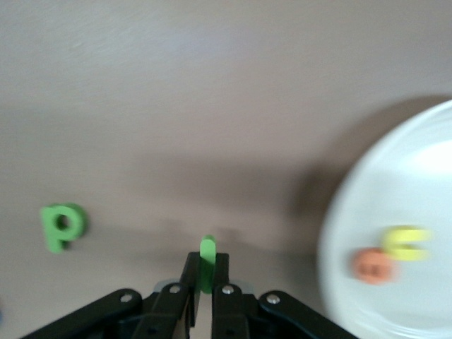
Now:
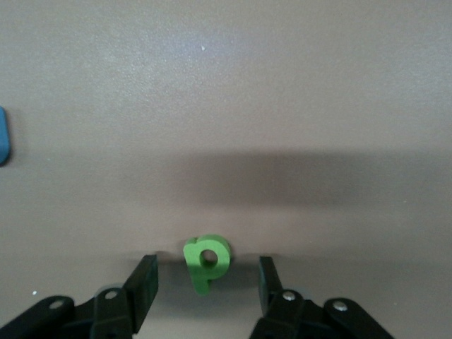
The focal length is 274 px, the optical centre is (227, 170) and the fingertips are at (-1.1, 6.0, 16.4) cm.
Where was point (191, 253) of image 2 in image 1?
[47, 216]
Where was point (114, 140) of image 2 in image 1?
out of view
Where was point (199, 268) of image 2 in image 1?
[52, 229]
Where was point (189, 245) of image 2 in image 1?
[47, 208]
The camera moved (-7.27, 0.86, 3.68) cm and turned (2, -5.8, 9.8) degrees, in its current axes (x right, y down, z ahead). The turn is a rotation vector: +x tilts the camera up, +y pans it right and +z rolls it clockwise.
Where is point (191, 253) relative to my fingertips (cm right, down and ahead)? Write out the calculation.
Match in image 1: (47, 216)
Lens distortion: small
Without the rotation = (47, 216) rotated by (-2, 5.8, -9.8) degrees = (93, 249)
Shift in x = 93 - 191 = -98 px
Pixels from centre = 93 - 227 = -134 px
Depth = (focal length · move right - pixels from centre · move ahead) / shift = (274 · (-7.27) - (-134) · 3.68) / (-98) = (-1991.98 - (-493.12)) / (-98) = -1498.86 / (-98) = 15.3 cm
Right of the camera = (x - centre x) · depth / focal length = (191 - 227) · 15.3 / 274 = -2.0 cm
Down from the camera = (y - centre y) · depth / focal length = (253 - 170) · 15.3 / 274 = 4.6 cm
Offset = (right, down, depth) - fingertips = (-2.0, 4.6, 15.3) - (-1.1, 6.0, 16.4) = (-0.9, -1.4, -1.1) cm
Would closing now pinch that exact spot? maybe
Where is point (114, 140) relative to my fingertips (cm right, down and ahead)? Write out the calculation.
Match in image 1: out of view, so can't triangulate
Estimated depth ≈ 14.8 cm
Right of the camera = (x - centre x) · depth / focal length = (114 - 227) · 14.8 / 274 = -6.1 cm
Down from the camera = (y - centre y) · depth / focal length = (140 - 170) · 14.8 / 274 = -1.6 cm
Offset = (right, down, depth) - fingertips = (-6.1, -1.6, 14.8) - (-1.1, 6.0, 16.4) = (-5.0, -7.6, -1.6) cm
Would closing now pinch that exact spot? no
